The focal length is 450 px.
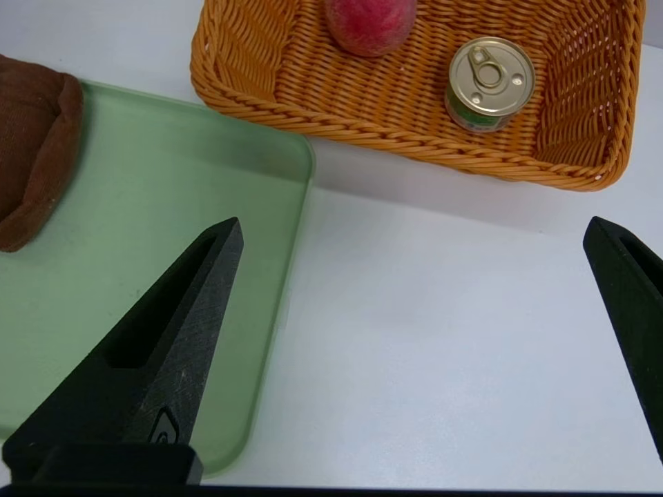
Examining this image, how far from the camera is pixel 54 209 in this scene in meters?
0.361

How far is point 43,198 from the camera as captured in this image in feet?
1.052

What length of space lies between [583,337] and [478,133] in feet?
0.615

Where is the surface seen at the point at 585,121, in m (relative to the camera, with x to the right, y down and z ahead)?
(0.186, -0.093, 0.311)

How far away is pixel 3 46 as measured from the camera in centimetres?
39.0

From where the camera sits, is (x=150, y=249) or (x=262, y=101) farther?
(x=150, y=249)

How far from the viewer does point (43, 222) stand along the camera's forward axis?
0.338m

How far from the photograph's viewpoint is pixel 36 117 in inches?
12.75

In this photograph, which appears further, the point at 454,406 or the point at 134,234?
the point at 134,234

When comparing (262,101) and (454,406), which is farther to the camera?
(454,406)

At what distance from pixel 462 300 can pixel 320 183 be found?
0.486 ft

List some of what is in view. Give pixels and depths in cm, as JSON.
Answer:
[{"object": "worktop", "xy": [445, 310], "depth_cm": 34.8}]

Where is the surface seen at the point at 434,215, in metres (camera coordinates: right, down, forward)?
(0.085, -0.027, 0.364)

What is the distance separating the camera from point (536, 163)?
27.8cm

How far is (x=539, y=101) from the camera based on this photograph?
367 mm

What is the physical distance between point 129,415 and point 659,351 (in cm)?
9.1

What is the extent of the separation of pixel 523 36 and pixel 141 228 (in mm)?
353

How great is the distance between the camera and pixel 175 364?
0.080 metres
